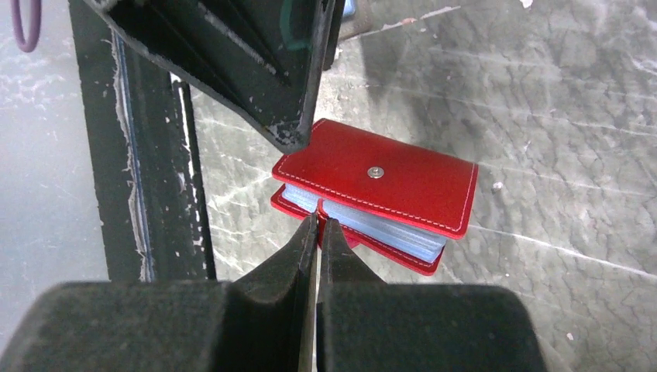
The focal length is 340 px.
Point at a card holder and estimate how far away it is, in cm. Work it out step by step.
Position in the image: (395, 187)
Endpoints: (277, 164), (467, 224)
Size in the image = sqrt((467 - 277)^2 + (224 - 164)^2) = 199 px
Physical size ≈ 10.3 cm
Depth = focal length * physical size / size in the image = 340 * 10.3 / 199 = 17.6 cm
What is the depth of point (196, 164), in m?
0.286
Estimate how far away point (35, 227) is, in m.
0.357
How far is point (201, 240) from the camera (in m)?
0.288
